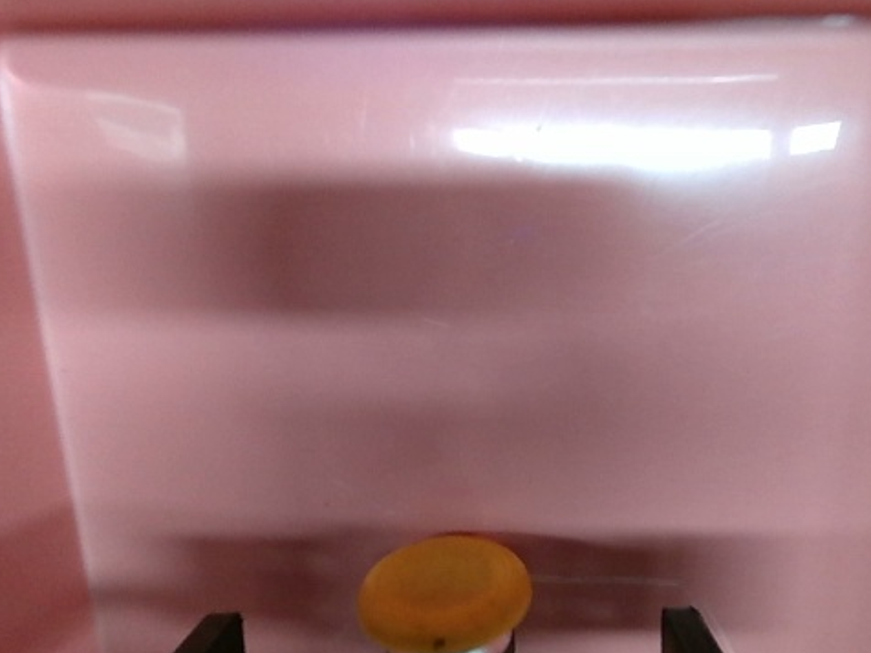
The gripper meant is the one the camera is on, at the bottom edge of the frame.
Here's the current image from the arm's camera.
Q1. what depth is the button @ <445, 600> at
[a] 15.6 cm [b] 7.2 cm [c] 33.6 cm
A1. [a] 15.6 cm

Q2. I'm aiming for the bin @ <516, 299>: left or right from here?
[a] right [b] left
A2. [a] right

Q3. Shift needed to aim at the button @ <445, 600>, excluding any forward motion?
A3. left 0.2 cm / up 1.1 cm

